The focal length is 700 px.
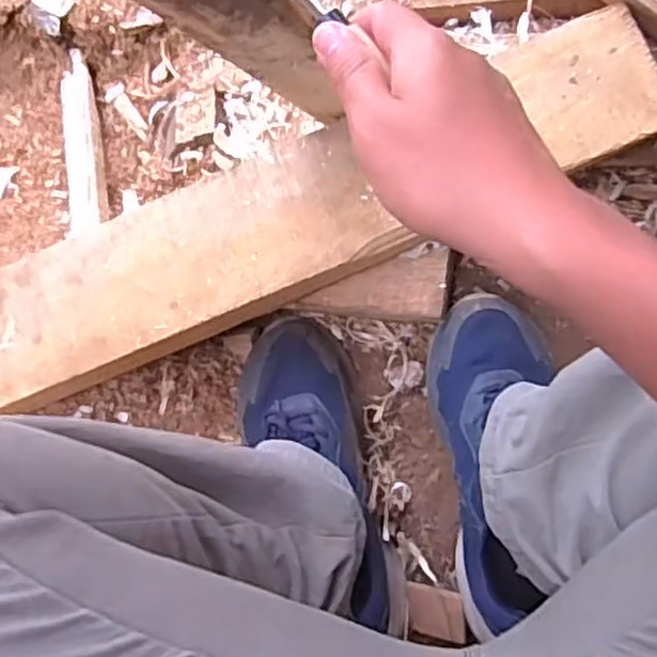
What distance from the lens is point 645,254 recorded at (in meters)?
0.24

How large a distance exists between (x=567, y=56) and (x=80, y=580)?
0.48 metres

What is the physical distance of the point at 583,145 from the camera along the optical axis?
51.5 centimetres

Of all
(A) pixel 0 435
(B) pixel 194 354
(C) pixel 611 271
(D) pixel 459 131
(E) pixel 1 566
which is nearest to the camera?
(C) pixel 611 271

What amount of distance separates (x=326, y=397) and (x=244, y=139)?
25.7 cm

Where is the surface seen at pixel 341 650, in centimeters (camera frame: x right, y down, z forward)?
(0.9, 17.5, 42.2)

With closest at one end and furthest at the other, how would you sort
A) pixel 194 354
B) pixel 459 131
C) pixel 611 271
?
pixel 611 271 → pixel 459 131 → pixel 194 354

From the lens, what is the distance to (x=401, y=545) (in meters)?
0.65

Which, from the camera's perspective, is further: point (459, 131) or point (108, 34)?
point (108, 34)

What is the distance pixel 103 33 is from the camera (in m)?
0.72

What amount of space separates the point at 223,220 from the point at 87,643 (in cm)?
35.3

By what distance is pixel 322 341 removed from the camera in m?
0.66

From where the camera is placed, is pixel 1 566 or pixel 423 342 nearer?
pixel 1 566

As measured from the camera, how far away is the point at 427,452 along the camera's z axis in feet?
2.12

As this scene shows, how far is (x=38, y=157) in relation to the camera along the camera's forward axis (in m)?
0.76

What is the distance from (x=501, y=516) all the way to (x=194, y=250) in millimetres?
322

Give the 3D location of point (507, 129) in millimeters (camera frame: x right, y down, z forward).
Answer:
(72, -79, 265)

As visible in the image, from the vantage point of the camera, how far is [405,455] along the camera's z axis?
649 mm

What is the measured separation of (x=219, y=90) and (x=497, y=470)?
446mm

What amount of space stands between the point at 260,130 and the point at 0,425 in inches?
15.17

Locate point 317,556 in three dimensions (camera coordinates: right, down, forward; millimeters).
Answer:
(-5, 158, 529)

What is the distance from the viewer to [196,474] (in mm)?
497
